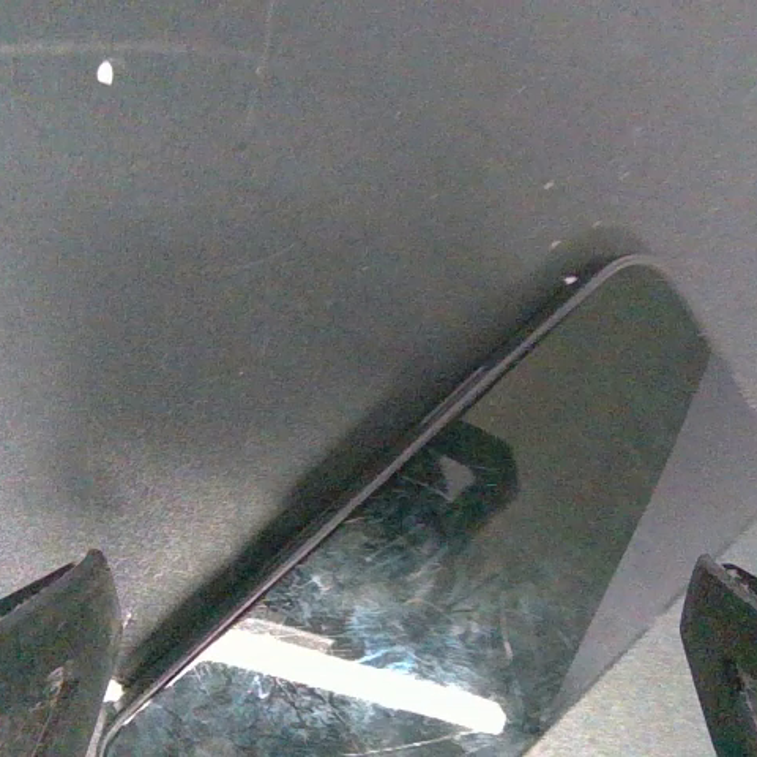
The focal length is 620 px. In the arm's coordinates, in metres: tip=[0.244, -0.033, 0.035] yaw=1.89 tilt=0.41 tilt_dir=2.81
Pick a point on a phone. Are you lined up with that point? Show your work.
Phone: pixel (436, 619)
Going straight down, the gripper lands at: (368, 537)
Offset right in the picture ≈ 0.014 m
Offset up in the picture ≈ -0.019 m
Picture right, in the arm's axes = (cos(yaw), sin(yaw)) = (cos(1.89), sin(1.89)) = (-0.314, 0.949)
Picture up, in the arm's axes = (-sin(yaw), cos(yaw)) = (-0.949, -0.314)
Move = offset right * picture right + offset up * picture up = 0.014 * (-0.314, 0.949) + (-0.019) * (-0.949, -0.314) = (0.014, 0.019) m
New position = tip + move = (0.244, -0.033) + (0.014, 0.019) = (0.258, -0.014) m
Distance to move = sqrt(0.014^2 + 0.019^2) = 0.024 m
Lined up (within 0.02 m)? 0.024 >= 0.02, so no
